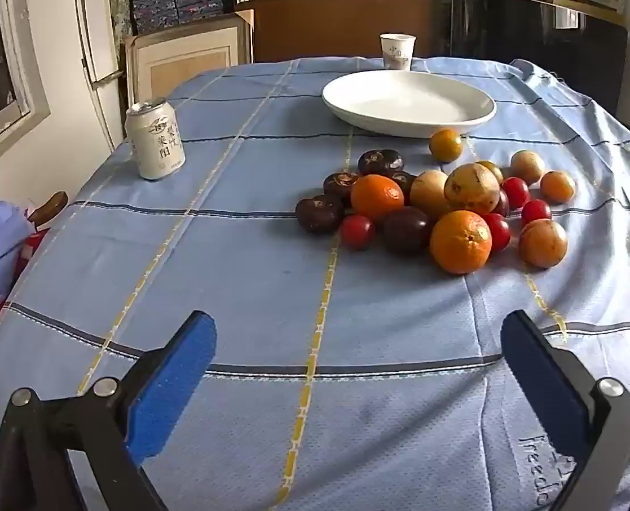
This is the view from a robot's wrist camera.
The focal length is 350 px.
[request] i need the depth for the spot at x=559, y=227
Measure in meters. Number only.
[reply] 0.228
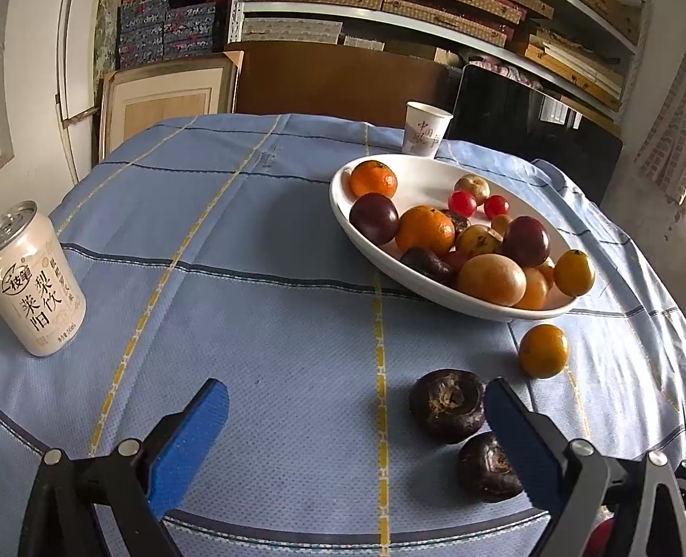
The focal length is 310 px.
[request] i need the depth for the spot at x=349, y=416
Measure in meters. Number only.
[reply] 0.156
